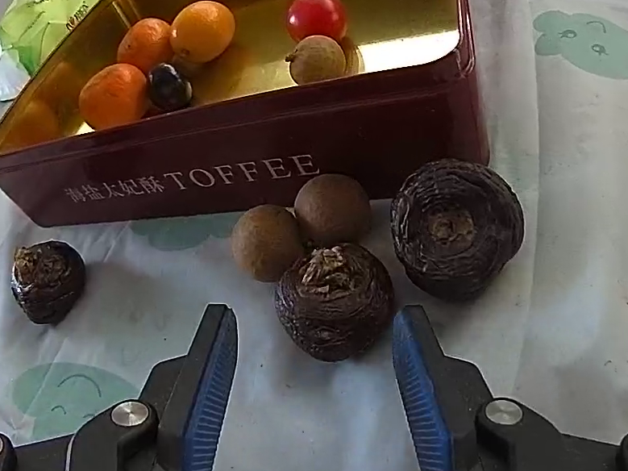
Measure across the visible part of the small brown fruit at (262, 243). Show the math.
Actual span ≈ 2.4 cm
Edge pixels: (239, 267), (292, 216)
Span in the image = √((292 − 239)² + (267 − 216)²) = 74 px
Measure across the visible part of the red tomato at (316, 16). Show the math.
Actual span ≈ 2.9 cm
Edge pixels: (287, 17), (346, 16)
Span in the image = √((346 − 287)² + (17 − 16)²) = 59 px
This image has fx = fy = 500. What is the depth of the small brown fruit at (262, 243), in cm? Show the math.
Depth = focal length × actual span / span in the image = 500 × 2.4 / 74 = 16.2 cm
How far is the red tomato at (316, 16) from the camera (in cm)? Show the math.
Depth = focal length × actual span / span in the image = 500 × 2.9 / 59 = 24.6 cm
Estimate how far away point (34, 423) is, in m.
0.156
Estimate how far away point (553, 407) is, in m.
0.102
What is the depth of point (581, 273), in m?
0.123
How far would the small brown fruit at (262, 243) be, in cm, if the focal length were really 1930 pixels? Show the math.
Depth = focal length × actual span / span in the image = 1930 × 2.4 / 74 = 62.6 cm
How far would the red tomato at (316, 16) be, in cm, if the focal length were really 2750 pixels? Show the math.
Depth = focal length × actual span / span in the image = 2750 × 2.9 / 59 = 135.2 cm
